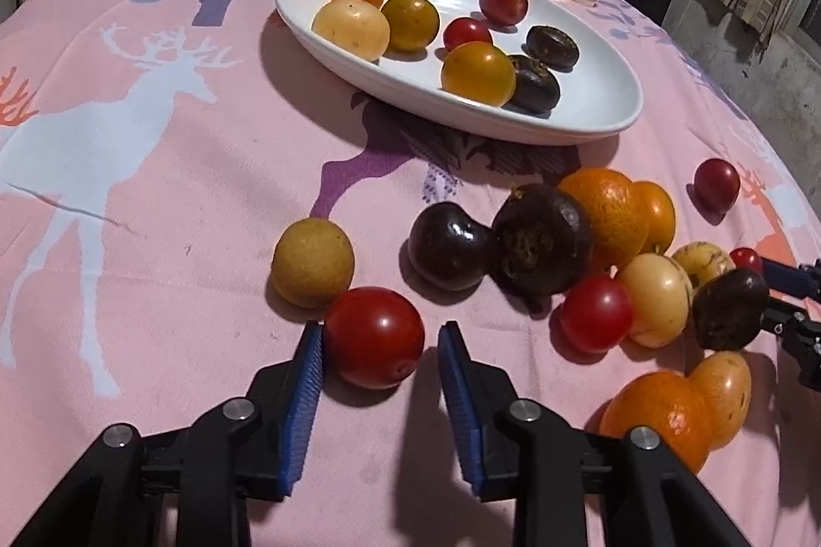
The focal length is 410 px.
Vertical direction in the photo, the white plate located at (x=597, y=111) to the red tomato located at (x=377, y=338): down.
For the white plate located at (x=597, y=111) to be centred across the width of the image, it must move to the left.
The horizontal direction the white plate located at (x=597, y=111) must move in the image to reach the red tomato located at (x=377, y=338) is left.
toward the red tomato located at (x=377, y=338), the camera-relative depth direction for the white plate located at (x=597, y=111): closer
